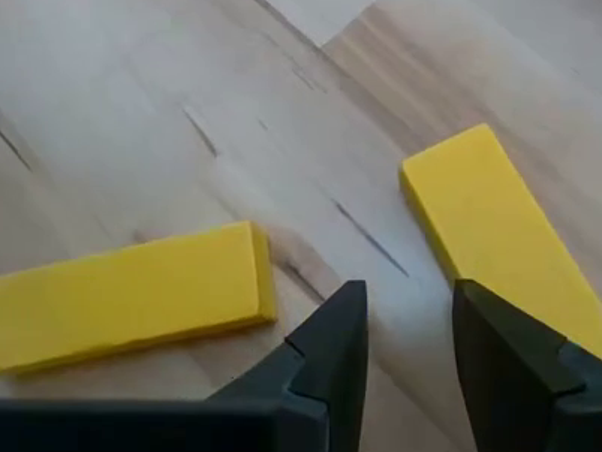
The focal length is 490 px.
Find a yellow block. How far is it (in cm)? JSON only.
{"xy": [181, 286], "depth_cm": 12.3}
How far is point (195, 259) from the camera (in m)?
0.124
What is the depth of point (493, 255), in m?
0.115
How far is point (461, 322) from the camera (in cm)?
9.5
